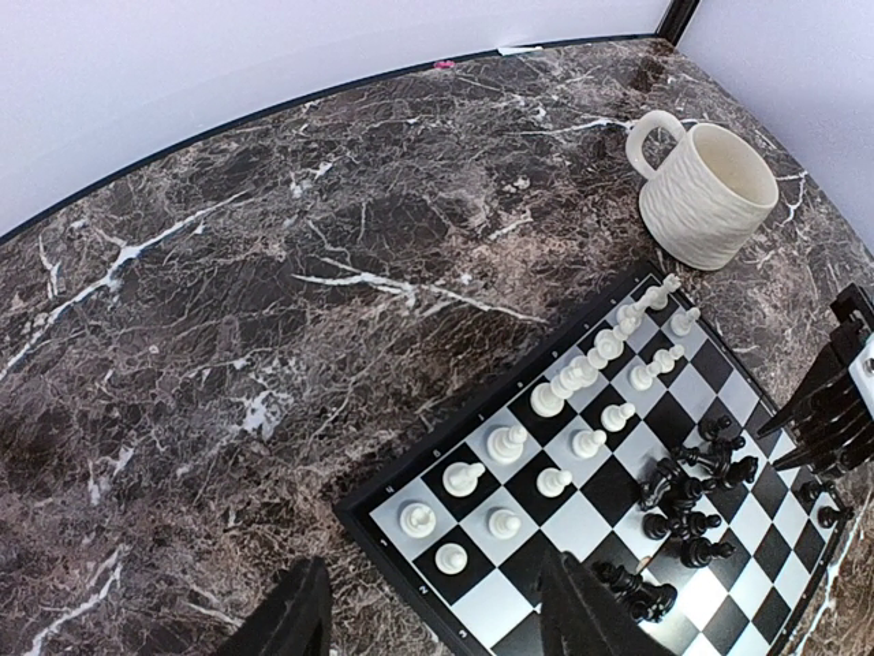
### Tell me whether the black pawn at x=699, y=552 or the cream ribbed mug at x=712, y=192 is closer to the end effector's fingertips.
Pretty sure it's the black pawn.

### The board at x=742, y=604, left or right of the fingertips, and how much? Use cm.
Looks like 20.0 centimetres right.

### How far is the board at x=742, y=604 displaced vertically from the end effector's aim, in the end effector frame? Use cm.
Jog 16.2 centimetres down.

### Along the approach vector, what's the offset from the TCP to the board at x=742, y=604? Use cm.
6.5 centimetres from the fingertips.

